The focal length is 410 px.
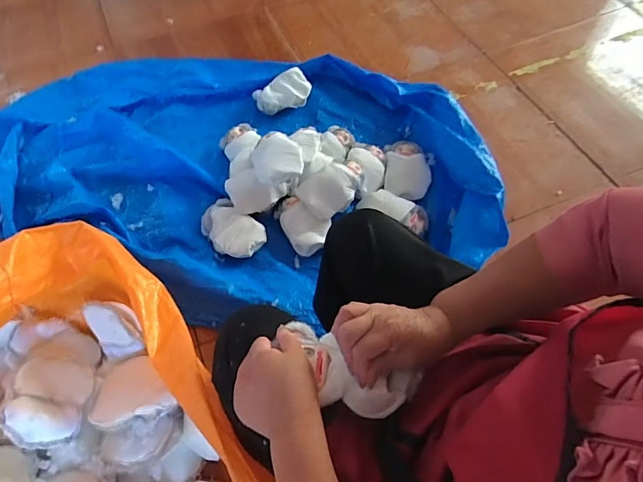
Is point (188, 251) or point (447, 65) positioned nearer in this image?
point (188, 251)

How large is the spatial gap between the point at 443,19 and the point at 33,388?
168.9 centimetres

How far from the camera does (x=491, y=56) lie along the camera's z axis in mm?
1446

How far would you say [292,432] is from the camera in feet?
1.28

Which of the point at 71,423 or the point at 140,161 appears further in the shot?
the point at 140,161

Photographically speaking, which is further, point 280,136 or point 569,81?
point 569,81

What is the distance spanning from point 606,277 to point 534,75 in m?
1.18

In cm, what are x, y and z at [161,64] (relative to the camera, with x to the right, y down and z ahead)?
(-54.2, -59.7, 134.0)

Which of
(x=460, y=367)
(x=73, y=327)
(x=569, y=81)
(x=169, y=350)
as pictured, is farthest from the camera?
(x=569, y=81)

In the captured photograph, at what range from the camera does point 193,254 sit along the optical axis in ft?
3.23

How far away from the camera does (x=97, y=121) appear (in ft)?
3.98

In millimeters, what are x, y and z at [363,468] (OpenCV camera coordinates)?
(41, 228, 413)

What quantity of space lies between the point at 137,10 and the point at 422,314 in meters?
1.67

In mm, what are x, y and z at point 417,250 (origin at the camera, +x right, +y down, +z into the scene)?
(134, 13, 596)

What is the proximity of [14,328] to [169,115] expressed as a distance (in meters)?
0.77

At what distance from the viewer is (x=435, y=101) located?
1.18 metres

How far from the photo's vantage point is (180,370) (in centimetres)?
64.8

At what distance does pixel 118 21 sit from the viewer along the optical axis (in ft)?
4.87

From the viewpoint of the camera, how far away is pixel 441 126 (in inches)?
44.40

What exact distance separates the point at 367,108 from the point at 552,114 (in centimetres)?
55.3

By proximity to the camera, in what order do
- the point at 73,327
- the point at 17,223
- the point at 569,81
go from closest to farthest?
1. the point at 73,327
2. the point at 17,223
3. the point at 569,81

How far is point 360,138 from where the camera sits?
1.27 meters

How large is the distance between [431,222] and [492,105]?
0.52m
